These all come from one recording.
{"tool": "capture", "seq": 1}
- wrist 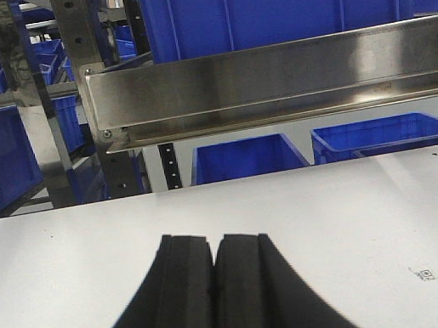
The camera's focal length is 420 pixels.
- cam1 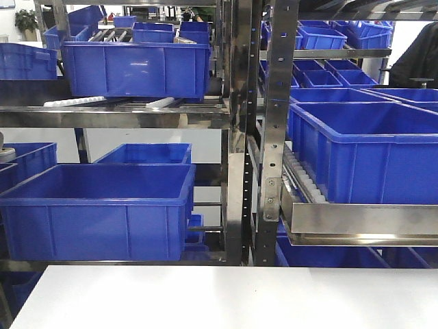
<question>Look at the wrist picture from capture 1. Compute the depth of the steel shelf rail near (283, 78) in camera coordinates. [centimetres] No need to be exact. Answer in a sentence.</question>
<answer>The depth is 52 cm.</answer>
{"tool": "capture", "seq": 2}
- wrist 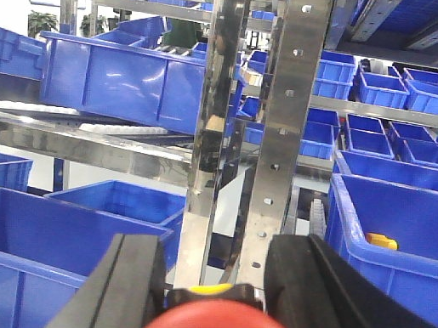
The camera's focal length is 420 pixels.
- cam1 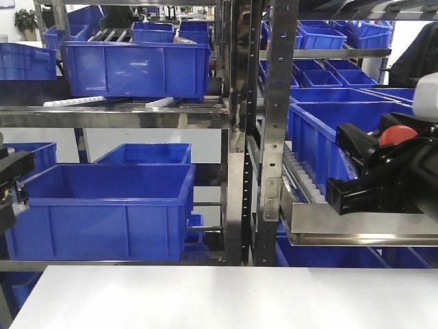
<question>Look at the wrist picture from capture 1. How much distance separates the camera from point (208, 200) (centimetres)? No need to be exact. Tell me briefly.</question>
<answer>Maybe 55 cm.</answer>
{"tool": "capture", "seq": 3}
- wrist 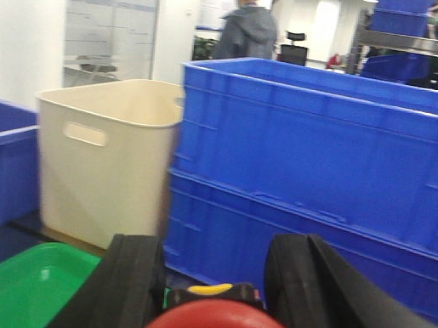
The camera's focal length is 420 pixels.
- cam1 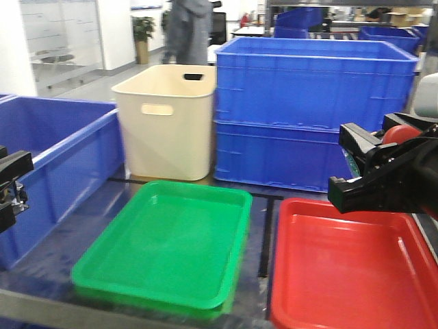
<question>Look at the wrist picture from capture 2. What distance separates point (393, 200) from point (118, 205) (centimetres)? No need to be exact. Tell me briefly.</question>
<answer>About 87 cm, straight-line.</answer>
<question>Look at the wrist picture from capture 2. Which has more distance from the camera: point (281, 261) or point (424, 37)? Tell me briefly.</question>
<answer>Looks like point (424, 37).</answer>
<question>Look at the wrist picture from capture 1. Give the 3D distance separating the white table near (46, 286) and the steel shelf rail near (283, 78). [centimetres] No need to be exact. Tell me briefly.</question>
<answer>Estimated: 36 cm.</answer>
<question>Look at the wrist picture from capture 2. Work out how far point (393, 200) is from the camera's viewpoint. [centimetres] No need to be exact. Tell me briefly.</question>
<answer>Roughly 84 cm.</answer>
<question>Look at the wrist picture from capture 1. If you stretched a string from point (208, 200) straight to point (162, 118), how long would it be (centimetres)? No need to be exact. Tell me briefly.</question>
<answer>Close to 12 cm.</answer>
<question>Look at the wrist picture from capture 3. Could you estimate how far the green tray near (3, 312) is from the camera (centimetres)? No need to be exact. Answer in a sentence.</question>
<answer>That's 54 cm.</answer>
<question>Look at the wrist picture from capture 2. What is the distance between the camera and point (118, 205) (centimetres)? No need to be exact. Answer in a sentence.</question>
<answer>Its depth is about 140 cm.</answer>
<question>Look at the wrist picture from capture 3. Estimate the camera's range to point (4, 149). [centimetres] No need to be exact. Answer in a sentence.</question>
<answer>Point (4, 149) sits about 66 cm away.</answer>
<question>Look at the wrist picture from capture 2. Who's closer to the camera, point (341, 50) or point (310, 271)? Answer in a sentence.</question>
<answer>Point (310, 271) is closer to the camera.</answer>
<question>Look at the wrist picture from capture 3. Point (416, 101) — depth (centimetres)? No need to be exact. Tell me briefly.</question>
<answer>Depth: 74 cm.</answer>
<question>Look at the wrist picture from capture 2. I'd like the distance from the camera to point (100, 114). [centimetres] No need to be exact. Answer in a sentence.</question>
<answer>The camera is 99 cm from point (100, 114).</answer>
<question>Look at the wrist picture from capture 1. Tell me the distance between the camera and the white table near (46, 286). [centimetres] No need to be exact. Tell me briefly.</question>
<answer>Roughly 46 cm from the viewpoint.</answer>
